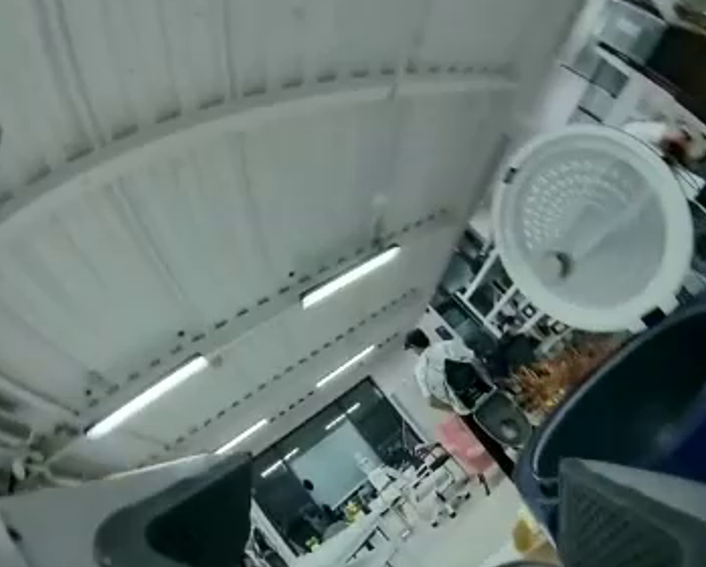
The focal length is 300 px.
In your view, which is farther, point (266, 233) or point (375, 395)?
point (375, 395)

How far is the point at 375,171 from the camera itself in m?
2.756

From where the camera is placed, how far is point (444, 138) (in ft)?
9.646

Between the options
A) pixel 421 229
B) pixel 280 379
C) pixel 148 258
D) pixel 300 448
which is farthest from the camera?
pixel 300 448

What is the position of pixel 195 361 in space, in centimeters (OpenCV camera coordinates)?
(-132.3, 61.8, 240.1)

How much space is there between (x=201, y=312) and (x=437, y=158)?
2.800 m

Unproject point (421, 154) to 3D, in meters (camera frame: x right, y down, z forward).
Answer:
(0.663, -1.308, 2.944)

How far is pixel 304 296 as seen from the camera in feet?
9.327

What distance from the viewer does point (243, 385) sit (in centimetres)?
404.9

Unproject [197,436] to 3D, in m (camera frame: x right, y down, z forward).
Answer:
(-2.378, 2.193, 4.058)

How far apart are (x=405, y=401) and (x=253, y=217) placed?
4.411 m

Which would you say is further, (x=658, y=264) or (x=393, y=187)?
(x=393, y=187)

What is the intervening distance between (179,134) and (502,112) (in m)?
2.983

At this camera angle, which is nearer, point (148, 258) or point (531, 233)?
point (531, 233)

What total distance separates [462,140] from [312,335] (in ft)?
10.301

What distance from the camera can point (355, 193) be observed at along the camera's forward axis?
9.246ft

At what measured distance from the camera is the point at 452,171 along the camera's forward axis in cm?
345.1

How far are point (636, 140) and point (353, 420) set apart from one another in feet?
19.466

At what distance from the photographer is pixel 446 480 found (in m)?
2.864

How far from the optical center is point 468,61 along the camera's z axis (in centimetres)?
227.5

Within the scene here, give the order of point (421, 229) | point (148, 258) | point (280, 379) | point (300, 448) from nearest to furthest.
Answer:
point (148, 258) → point (421, 229) → point (280, 379) → point (300, 448)

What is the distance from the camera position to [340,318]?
449.8 centimetres

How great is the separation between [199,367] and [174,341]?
404 mm
